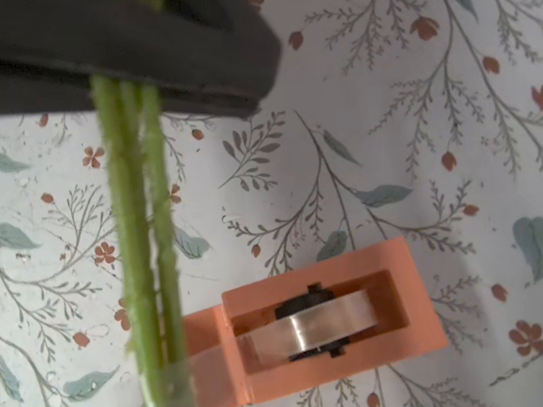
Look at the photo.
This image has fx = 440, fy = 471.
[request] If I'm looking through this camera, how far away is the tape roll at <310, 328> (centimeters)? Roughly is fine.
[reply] Maybe 17cm.
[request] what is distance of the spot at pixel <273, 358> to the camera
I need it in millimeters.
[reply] Its depth is about 172mm.
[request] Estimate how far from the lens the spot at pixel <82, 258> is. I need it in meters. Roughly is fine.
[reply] Close to 0.24m.
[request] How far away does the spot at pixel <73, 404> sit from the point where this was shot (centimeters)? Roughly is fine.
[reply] It's 21cm away.
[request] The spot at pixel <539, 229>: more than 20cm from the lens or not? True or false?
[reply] true
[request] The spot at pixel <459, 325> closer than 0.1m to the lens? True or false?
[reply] false
